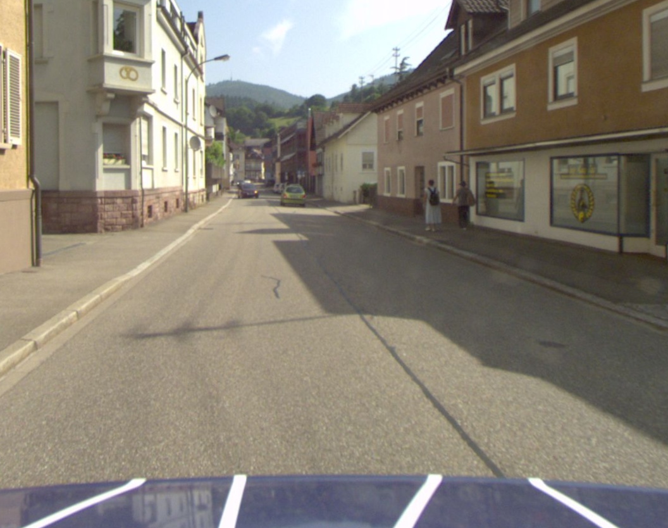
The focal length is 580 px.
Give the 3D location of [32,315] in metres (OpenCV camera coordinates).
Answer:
(-3.68, 0.64, 6.60)

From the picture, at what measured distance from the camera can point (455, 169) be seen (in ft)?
70.0

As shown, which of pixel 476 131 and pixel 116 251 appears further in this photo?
pixel 476 131

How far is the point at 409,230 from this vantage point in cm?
2127

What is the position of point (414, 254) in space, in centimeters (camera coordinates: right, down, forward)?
(185, -28, 1505)

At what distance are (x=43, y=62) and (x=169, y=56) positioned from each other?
8.62 metres

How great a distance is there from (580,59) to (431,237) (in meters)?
6.58

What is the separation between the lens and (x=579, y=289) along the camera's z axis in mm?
10259

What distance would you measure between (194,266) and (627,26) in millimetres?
9853

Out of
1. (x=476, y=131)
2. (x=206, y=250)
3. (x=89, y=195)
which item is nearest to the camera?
(x=206, y=250)

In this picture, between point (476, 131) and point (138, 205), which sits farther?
point (476, 131)

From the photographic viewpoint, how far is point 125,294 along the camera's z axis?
8.85 metres

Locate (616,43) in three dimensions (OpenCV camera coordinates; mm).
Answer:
(5610, -4548, 12367)

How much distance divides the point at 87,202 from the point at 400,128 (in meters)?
16.2

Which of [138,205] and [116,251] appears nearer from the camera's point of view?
[116,251]

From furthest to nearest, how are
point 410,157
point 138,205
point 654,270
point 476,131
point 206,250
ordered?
1. point 410,157
2. point 476,131
3. point 138,205
4. point 206,250
5. point 654,270

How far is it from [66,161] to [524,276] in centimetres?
1316

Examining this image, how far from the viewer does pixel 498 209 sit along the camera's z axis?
2034cm

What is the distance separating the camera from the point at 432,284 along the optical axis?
10.5 m

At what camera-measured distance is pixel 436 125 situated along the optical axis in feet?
75.2

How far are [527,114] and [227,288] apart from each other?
1058cm

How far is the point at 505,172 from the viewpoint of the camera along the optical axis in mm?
20038

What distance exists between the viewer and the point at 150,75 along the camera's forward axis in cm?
1691
